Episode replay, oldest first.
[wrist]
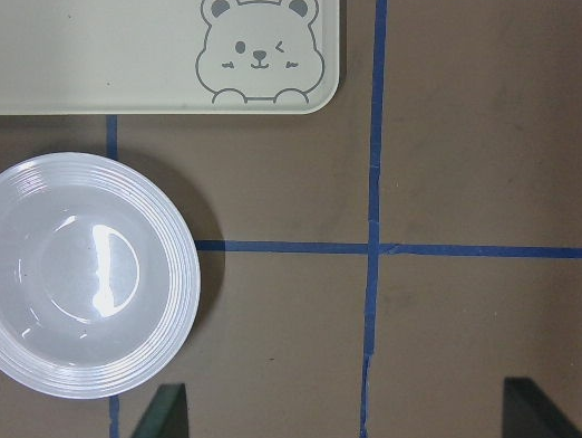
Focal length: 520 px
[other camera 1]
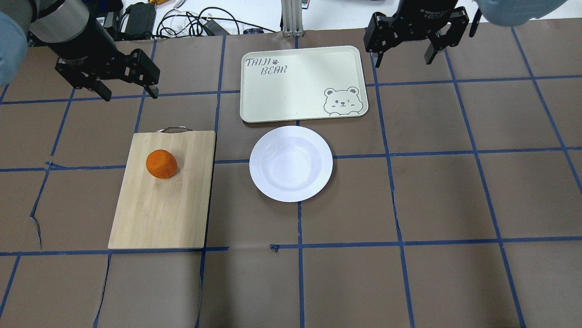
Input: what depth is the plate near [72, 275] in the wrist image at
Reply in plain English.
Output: Roughly 0.496 metres.
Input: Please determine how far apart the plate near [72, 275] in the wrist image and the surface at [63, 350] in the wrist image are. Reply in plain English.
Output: I'd say 0.070 metres.
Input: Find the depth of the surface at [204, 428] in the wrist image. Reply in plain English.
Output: Approximately 0.517 metres.
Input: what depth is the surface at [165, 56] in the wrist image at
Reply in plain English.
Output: About 0.467 metres.
